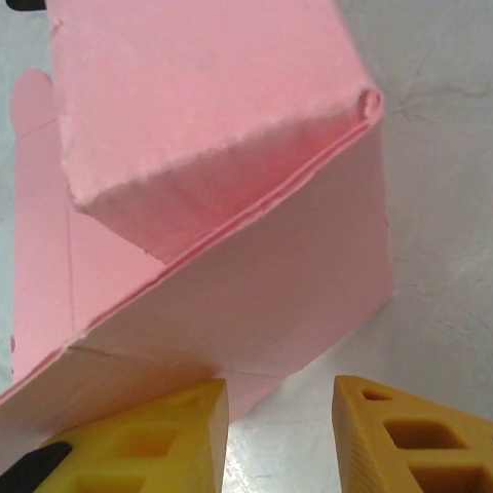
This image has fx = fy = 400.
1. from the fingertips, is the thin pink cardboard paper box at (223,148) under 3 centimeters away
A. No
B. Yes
A.
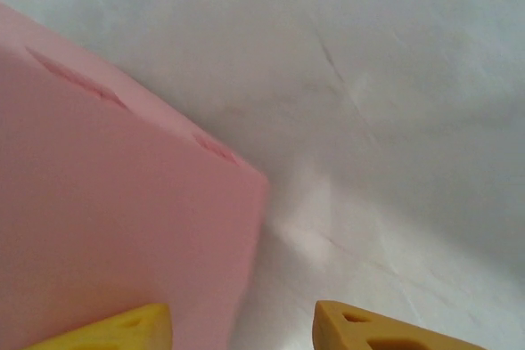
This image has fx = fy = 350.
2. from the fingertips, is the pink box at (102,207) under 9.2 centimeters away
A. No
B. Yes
B.
